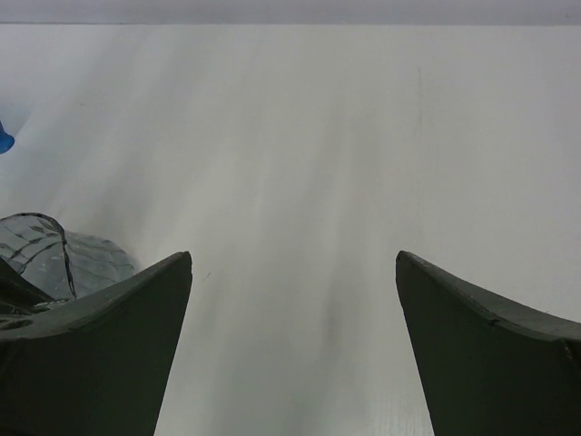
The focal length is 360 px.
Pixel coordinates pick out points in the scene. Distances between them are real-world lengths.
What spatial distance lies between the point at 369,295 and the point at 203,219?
17.5cm

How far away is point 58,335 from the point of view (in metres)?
0.068

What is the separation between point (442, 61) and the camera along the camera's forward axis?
1.420 feet

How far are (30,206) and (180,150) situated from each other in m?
0.173

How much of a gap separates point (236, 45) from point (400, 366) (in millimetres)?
446

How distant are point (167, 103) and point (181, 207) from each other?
0.164 metres

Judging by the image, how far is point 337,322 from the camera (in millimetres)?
289

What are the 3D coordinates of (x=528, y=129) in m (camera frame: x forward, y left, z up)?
(0.368, -0.245, 0.095)

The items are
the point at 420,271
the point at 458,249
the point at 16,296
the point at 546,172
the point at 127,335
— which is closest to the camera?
the point at 127,335

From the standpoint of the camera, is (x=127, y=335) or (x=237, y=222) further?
(x=237, y=222)

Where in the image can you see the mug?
[54,259]

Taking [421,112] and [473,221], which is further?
[421,112]

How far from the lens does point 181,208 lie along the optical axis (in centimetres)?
36.2

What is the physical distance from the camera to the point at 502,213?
1.059ft

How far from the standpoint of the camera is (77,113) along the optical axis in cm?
45.2

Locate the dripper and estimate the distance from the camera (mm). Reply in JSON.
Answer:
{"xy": [4, 138], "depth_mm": 425}

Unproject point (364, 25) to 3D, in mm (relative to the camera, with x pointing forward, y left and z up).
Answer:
(484, -96, 267)

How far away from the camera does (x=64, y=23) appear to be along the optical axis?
1.897 feet

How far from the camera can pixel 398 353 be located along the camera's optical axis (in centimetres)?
27.3
